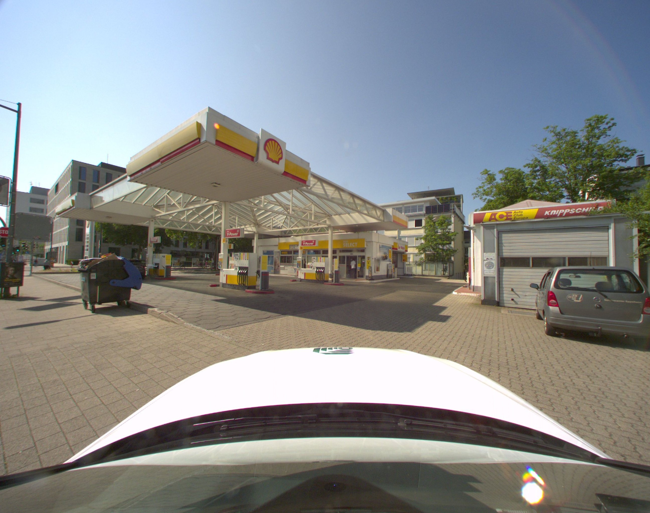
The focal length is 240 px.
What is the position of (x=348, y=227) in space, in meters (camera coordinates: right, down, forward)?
(1.90, -2.66, 23.74)

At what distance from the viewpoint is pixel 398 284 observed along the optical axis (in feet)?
60.6

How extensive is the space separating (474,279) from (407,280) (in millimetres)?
9763

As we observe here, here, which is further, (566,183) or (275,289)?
(566,183)

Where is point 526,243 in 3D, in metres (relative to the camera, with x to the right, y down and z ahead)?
(7.56, -0.43, 9.34)

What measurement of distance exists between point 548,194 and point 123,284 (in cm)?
3605

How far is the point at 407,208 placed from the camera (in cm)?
4320

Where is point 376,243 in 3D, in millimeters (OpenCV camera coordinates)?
(4386, -1080, 22752)

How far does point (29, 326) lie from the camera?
17.2 feet

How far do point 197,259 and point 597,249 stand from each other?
55571 millimetres

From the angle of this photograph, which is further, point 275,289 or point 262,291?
point 275,289

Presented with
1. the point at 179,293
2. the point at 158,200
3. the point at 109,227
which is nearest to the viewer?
the point at 179,293

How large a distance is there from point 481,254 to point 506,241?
0.99 m

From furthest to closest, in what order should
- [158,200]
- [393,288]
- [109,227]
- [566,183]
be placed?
[109,227], [566,183], [158,200], [393,288]

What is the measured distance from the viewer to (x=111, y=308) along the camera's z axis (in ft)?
23.0

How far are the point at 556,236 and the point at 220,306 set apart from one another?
39.6 ft

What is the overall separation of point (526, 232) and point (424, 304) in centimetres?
481

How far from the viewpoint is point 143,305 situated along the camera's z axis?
6837mm

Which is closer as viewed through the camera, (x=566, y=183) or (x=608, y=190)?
(x=608, y=190)

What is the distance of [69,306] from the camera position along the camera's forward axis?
7.37 metres

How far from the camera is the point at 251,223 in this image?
95.0ft

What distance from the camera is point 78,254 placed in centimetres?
6153

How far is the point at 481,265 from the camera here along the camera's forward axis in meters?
10.1
